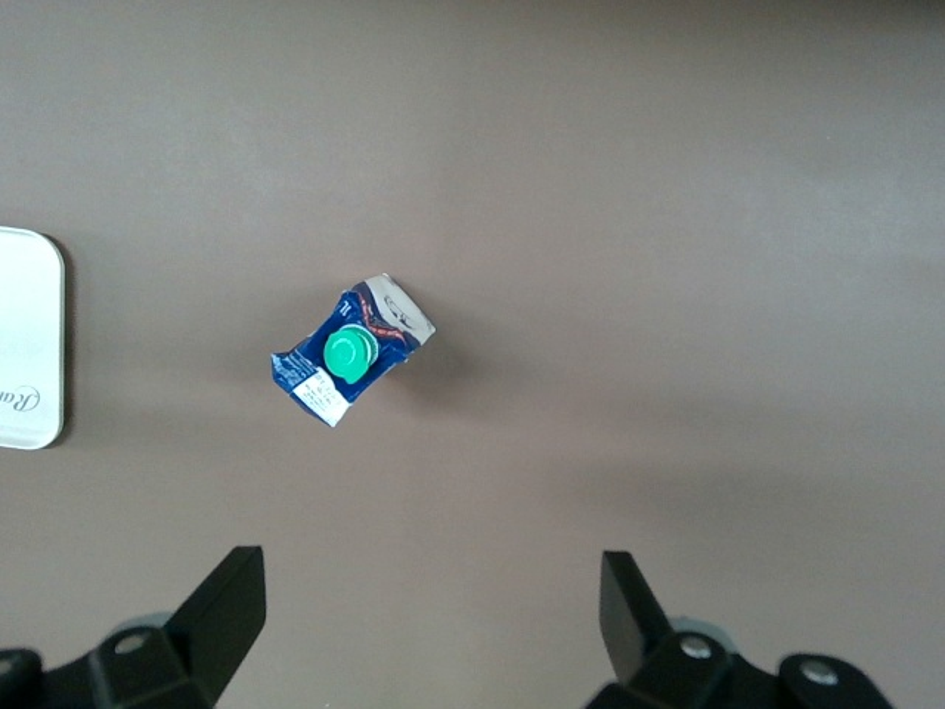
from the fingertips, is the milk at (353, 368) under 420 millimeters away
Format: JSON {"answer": true}
